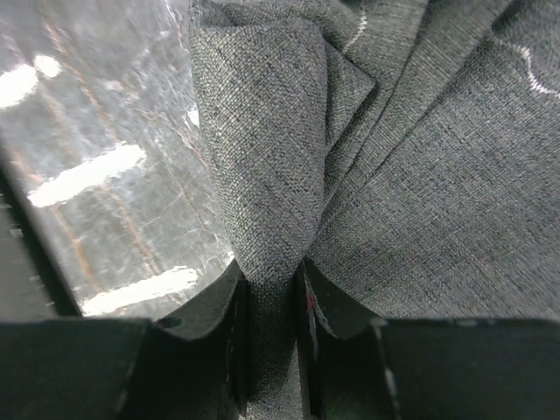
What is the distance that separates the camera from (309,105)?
0.106 m

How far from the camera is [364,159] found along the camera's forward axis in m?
0.134

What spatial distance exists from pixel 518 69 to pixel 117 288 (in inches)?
8.23

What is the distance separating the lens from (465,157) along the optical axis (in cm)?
12.4

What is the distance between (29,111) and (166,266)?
11.3 cm

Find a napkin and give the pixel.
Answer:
(420,175)

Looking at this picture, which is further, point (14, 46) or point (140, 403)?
point (14, 46)

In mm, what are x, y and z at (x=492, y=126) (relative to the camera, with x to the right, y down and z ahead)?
(75, -30, 120)

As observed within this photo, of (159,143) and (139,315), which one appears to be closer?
(159,143)

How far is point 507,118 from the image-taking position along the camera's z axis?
0.386ft

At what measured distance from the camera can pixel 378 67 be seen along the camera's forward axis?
116mm

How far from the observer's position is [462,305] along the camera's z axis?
0.448 ft

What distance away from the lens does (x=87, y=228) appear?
0.619ft

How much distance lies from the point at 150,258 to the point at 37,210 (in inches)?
3.14

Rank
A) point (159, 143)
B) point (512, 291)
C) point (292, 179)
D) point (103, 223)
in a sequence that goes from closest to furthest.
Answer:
point (292, 179)
point (512, 291)
point (159, 143)
point (103, 223)

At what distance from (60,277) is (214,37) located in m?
0.179

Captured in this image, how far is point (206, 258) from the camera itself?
16.9 centimetres

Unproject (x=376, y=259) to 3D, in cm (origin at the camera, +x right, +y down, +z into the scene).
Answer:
(4.1, 2.0, 14.3)
